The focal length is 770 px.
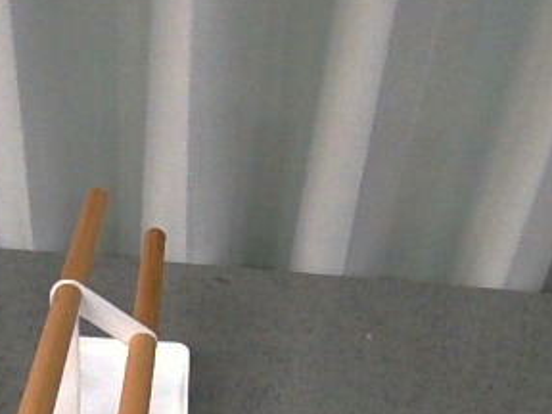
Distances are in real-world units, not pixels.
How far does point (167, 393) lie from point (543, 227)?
1.243ft

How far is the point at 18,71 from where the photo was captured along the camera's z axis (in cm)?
60.2

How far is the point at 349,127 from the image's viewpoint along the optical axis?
0.66 m

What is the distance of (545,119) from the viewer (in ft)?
2.20

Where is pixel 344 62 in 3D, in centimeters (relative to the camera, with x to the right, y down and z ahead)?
(5.1, -11.3, 63.8)

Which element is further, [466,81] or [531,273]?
[531,273]

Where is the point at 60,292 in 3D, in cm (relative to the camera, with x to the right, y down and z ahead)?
(-11.1, 4.4, 38.3)

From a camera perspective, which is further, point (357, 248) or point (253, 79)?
point (357, 248)

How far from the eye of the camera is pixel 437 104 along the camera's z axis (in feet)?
2.24

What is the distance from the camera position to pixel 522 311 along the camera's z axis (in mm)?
708

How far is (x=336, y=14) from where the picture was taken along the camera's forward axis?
0.63 meters

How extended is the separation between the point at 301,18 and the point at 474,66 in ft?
0.50

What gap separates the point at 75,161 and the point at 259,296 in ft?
0.67

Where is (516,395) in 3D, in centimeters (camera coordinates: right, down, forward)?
(17.7, 14.2, 59.1)

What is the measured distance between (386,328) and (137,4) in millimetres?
335

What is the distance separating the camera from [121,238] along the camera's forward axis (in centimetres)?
73.2

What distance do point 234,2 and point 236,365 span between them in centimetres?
27.9

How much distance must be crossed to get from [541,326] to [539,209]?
0.331ft

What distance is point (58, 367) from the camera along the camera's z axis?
33.2 cm

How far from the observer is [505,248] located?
72.6 cm
